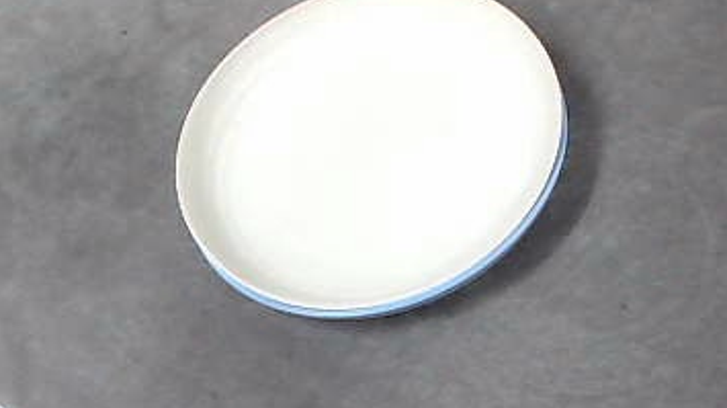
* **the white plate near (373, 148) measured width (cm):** 19.8
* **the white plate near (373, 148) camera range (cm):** 49.2
